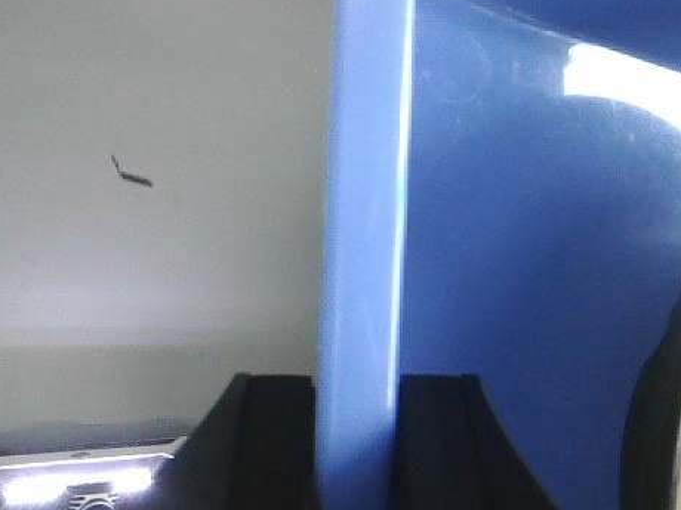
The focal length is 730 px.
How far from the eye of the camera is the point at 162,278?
3.675 ft

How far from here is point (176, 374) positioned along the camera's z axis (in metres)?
1.14

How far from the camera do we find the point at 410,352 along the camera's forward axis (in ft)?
0.64

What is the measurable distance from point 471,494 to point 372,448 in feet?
0.07

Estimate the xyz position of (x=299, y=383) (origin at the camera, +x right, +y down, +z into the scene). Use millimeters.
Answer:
(-6, 18, 105)

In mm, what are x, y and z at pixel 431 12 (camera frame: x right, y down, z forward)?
(23, -62, 187)

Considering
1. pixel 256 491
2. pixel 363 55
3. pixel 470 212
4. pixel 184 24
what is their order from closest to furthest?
pixel 256 491, pixel 363 55, pixel 470 212, pixel 184 24

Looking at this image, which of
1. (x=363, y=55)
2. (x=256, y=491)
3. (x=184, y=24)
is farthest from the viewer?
(x=184, y=24)

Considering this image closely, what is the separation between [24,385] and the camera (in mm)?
1031

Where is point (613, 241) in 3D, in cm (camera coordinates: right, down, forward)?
(8.1, -0.4, 21.7)

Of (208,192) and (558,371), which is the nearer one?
(558,371)

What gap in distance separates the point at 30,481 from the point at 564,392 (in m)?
0.88

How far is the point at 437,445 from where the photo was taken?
9.3cm

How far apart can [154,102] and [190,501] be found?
3.590ft

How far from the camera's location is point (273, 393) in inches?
4.01

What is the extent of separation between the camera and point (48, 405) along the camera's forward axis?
104.8 cm

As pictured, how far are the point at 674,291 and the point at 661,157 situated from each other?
0.135ft

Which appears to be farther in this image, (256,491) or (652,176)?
(652,176)

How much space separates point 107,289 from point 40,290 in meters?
0.09

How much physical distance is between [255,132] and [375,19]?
108.3cm

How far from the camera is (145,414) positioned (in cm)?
112.0

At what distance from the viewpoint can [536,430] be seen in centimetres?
20.4

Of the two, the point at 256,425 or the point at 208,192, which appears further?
the point at 208,192
